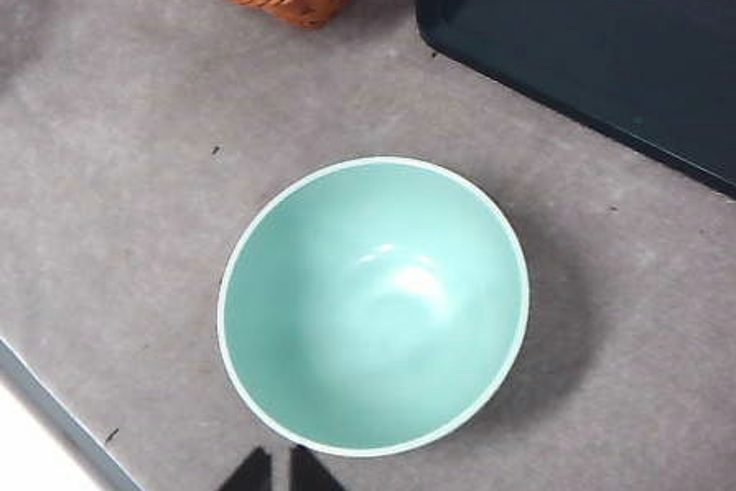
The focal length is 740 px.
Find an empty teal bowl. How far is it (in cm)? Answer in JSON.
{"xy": [372, 305], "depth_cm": 33.0}
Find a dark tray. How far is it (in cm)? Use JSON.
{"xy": [636, 23], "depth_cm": 33.6}
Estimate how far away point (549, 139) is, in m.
0.34
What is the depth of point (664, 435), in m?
0.28
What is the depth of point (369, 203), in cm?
31.3
